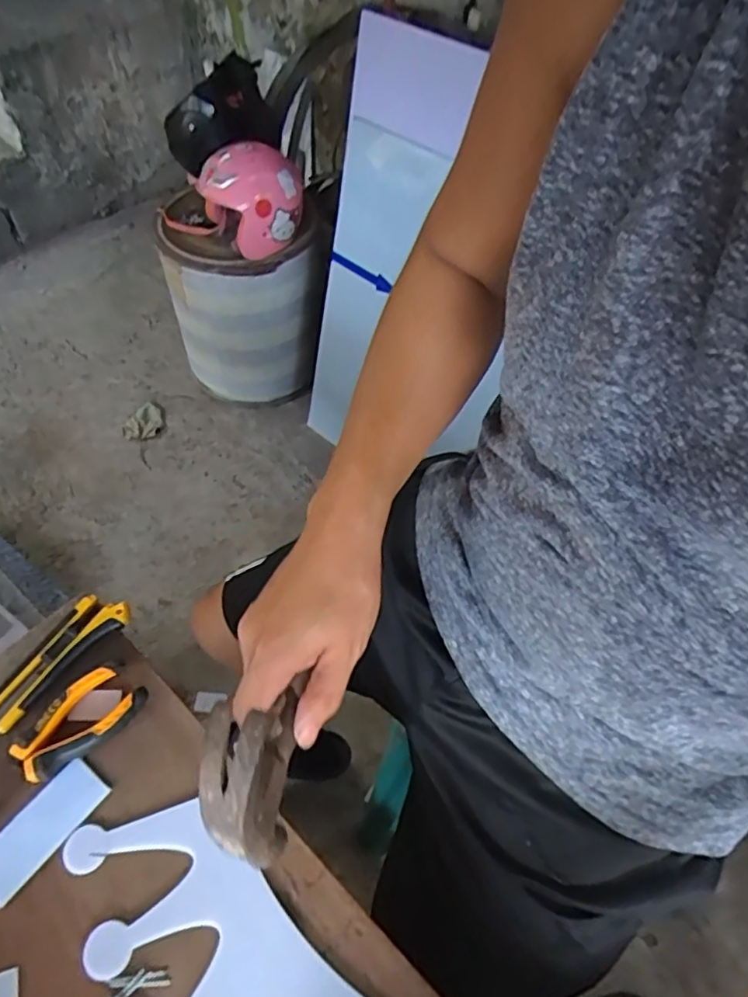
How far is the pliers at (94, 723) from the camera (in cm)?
46.9
